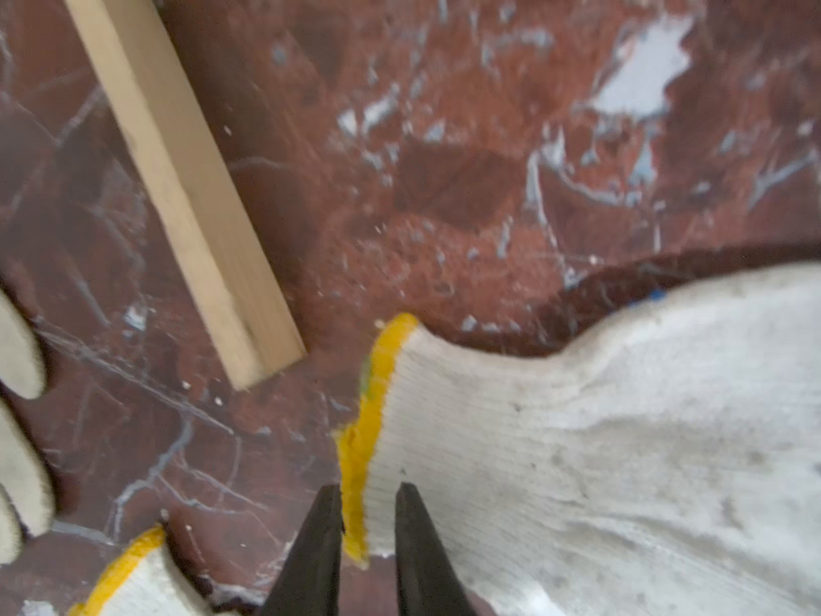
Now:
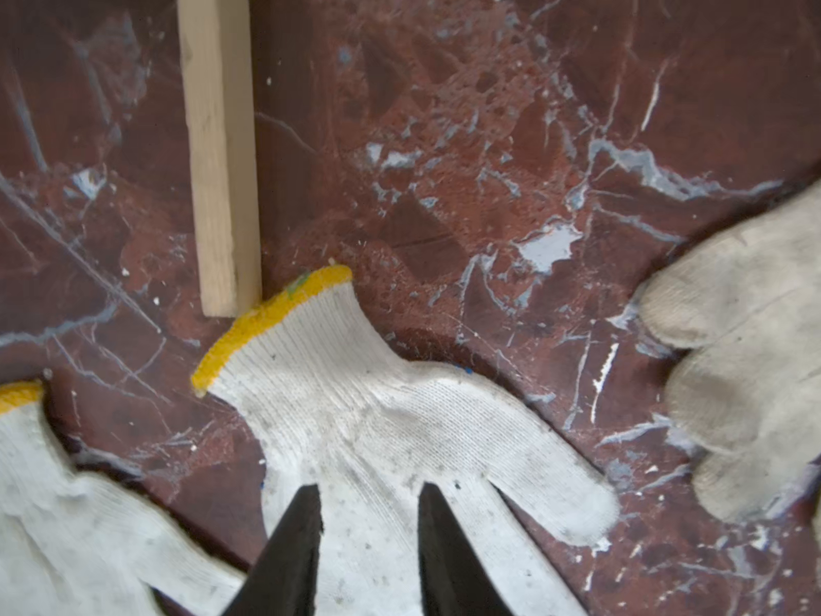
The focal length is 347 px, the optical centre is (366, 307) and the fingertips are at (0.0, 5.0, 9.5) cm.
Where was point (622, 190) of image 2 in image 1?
out of view
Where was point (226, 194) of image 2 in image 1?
[206, 250]
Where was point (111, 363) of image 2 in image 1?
[206, 484]
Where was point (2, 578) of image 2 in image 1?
out of view
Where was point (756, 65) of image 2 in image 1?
out of view
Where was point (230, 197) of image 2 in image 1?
[212, 251]
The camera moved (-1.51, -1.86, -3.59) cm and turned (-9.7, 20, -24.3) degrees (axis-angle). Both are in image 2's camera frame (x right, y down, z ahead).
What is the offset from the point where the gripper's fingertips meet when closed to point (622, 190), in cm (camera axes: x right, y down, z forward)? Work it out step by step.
Same point in image 1: out of view, so can't triangulate
Depth by eye ≈ 12.1 cm
Right of the camera ≈ 8.9 cm
Down from the camera ≈ -3.8 cm
Offset = (right, down, depth) − fingertips = (8.9, -3.8, 12.1) − (0.0, 5.0, 9.5) = (8.9, -8.8, 2.6) cm
Between the fingers? no
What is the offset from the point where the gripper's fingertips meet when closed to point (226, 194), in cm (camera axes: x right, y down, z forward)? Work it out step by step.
Same point in image 1: (206, 250)
Lens distortion: small
Corrected for the turn = (206, 250) rotated by (9.7, -20, 24.3) degrees = (78, 50)
Parallax in x = 78 − 226 = -148 px
Pixels from centre = 78 − 366 = -288 px
Depth = (focal length × move right − pixels from centre × move ahead) / parallax = (347 × (-1.51) − (-288) × (-3.59)) / (-148) = (-523.97 − 1033.92) / (-148) = -1557.89 / (-148) = 10.5 cm
Right of the camera ≈ -4.3 cm
Down from the camera ≈ -3.2 cm
Offset = (right, down, depth) − fingertips = (-4.3, -3.2, 10.5) − (0.0, 5.0, 9.5) = (-4.3, -8.2, 1.0) cm
Between the fingers? no
